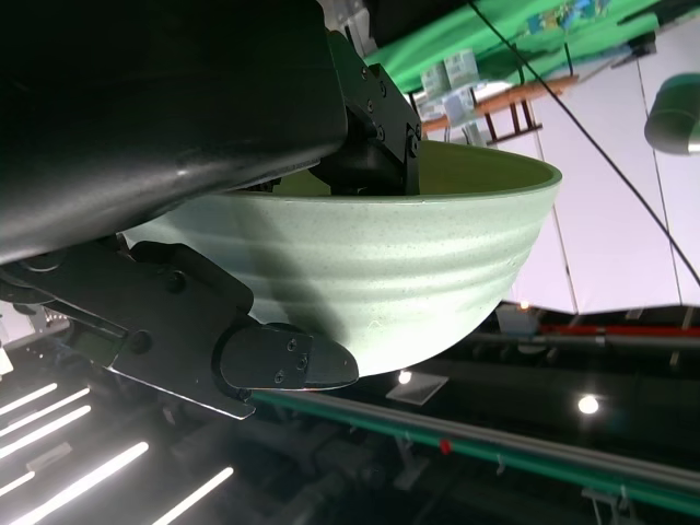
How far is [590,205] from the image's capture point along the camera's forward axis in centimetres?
174.3

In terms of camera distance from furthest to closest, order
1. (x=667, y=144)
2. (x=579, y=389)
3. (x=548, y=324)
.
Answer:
(x=548, y=324) → (x=579, y=389) → (x=667, y=144)

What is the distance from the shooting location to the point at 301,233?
12.5 cm

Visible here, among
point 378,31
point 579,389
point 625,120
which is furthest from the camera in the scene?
point 579,389

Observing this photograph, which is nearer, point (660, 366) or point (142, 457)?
point (660, 366)

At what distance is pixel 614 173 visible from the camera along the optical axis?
1.635 meters

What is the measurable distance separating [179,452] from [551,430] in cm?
357.4

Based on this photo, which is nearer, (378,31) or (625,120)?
(378,31)

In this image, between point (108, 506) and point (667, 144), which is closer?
point (667, 144)

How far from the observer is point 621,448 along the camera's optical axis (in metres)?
2.845

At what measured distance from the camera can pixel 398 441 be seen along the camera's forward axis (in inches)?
142.42

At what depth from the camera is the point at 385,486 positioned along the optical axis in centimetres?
333.7

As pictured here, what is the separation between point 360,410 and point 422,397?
0.559 metres

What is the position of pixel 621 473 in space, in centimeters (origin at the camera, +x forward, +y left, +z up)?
(232.8, -145.9, -115.3)

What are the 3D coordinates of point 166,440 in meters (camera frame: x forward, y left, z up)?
(4.744, 2.121, -1.973)

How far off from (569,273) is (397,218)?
202.2 cm

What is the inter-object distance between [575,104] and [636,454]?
7.828 ft

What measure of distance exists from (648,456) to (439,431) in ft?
4.383

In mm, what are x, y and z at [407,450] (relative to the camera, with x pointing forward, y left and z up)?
(3533, -419, -1543)

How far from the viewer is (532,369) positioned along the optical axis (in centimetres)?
358.2

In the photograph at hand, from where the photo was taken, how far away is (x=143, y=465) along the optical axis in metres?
4.369

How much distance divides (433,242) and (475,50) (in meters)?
0.805

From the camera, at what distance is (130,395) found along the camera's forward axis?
559.0cm
